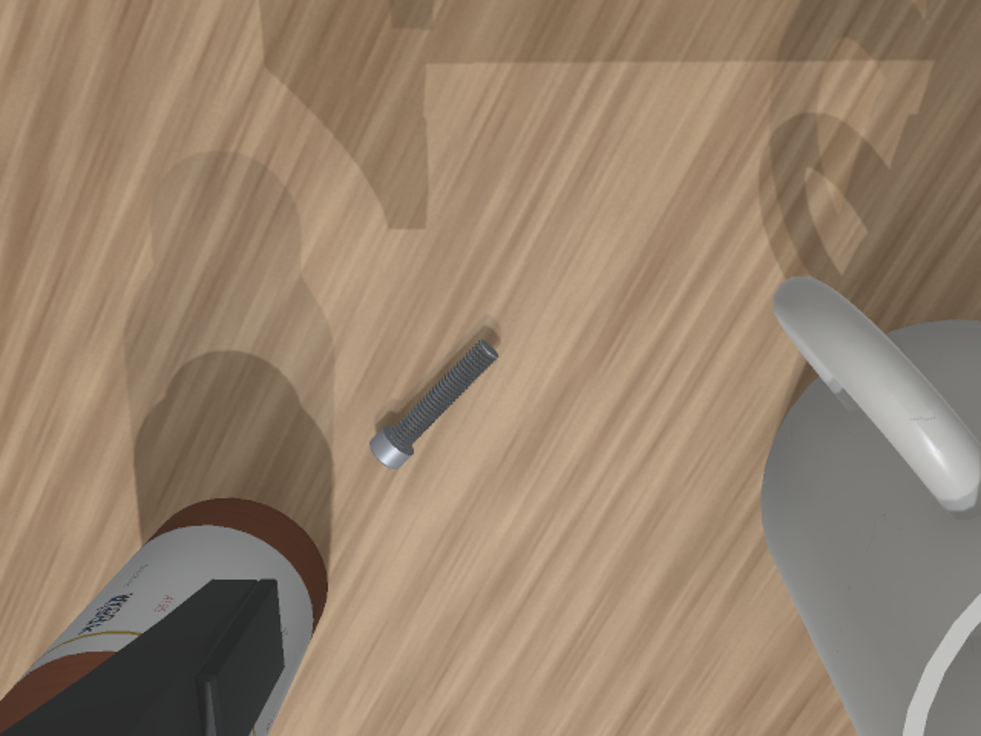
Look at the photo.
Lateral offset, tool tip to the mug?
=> 4.6 cm right
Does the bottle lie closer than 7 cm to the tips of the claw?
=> no
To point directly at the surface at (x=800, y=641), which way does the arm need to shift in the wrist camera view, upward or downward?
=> down
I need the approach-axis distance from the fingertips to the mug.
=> 1.9 cm
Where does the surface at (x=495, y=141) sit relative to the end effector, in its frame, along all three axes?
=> 2.7 cm left, 5.6 cm up and 9.9 cm forward
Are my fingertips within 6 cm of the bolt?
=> no
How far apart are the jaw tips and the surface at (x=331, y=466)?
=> 12.1 cm
